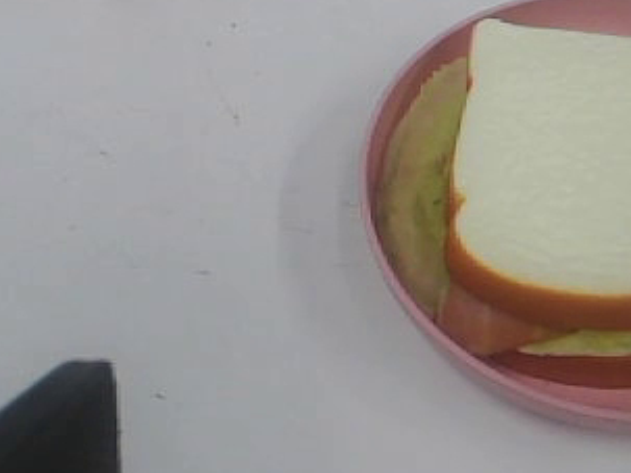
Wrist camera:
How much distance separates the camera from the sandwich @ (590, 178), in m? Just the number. 0.368
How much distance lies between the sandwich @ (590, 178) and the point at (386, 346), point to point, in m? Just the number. 0.100
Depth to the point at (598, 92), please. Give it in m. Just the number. 0.392
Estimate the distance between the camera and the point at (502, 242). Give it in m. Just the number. 0.358
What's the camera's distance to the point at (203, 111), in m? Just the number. 0.479
